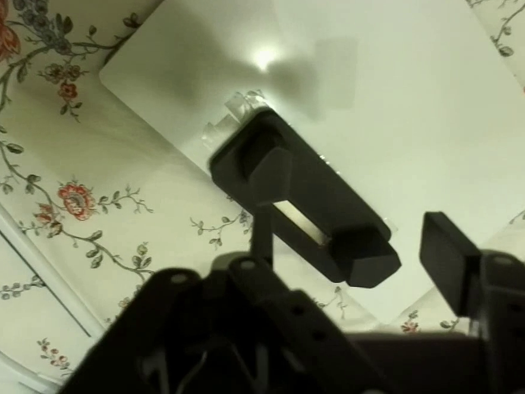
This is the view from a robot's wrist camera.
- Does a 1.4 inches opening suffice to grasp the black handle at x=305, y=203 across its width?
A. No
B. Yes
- A
